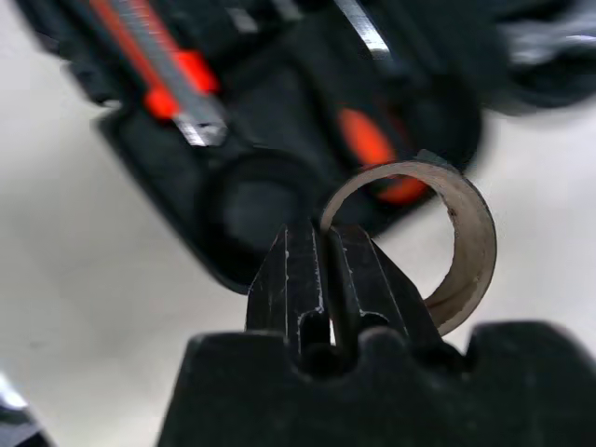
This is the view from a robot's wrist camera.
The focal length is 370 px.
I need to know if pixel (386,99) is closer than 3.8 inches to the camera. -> No
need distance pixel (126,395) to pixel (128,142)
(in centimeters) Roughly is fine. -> 12 centimeters
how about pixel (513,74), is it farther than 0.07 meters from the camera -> Yes
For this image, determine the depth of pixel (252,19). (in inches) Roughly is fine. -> 6 inches
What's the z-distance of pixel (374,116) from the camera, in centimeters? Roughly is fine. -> 16 centimeters
